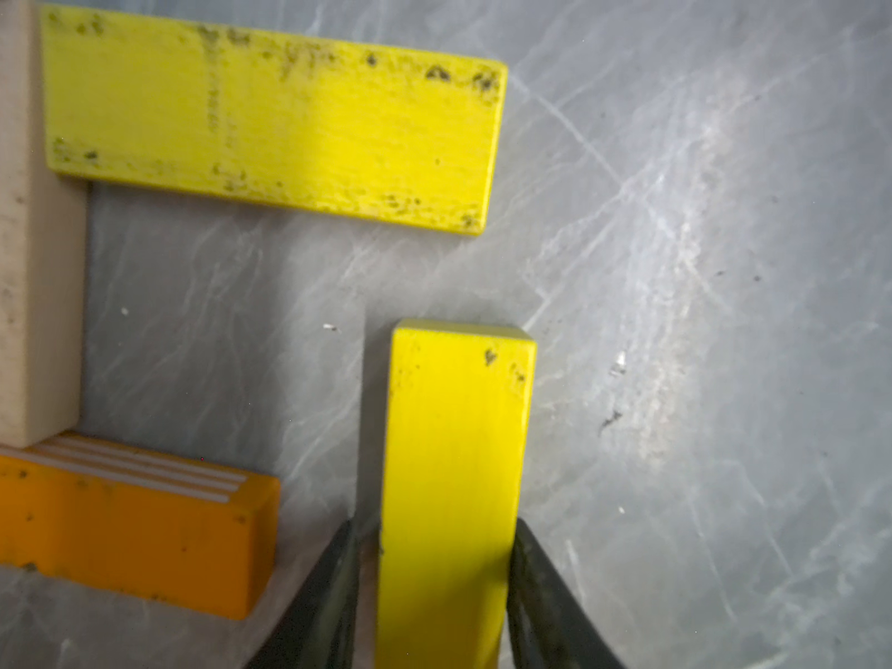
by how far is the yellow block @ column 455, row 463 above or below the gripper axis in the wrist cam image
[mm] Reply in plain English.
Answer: It's 29 mm up.
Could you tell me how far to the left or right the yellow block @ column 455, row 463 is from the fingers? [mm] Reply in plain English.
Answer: About 4 mm to the right, I think.
